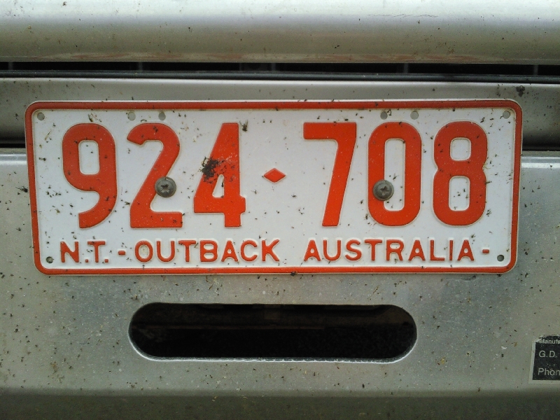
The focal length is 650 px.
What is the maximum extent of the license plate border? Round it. Roughly 0.37 meters.
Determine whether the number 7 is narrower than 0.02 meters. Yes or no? No
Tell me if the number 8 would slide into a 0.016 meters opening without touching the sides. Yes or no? No
